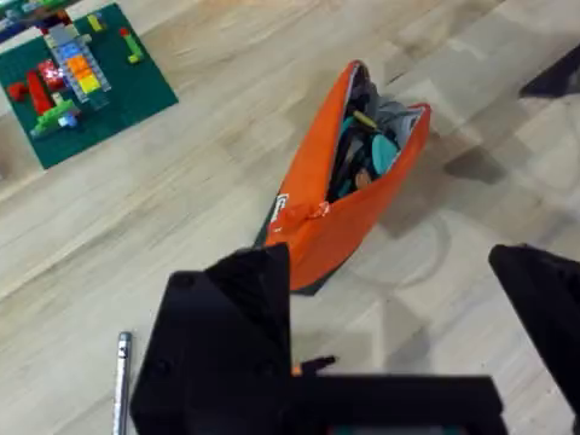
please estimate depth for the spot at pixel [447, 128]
49.9 cm

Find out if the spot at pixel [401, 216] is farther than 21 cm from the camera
Yes

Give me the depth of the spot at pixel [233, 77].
51.2 cm

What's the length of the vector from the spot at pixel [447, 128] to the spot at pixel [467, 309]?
20.2 cm

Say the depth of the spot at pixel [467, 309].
43.8 cm

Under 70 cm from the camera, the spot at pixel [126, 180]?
Yes

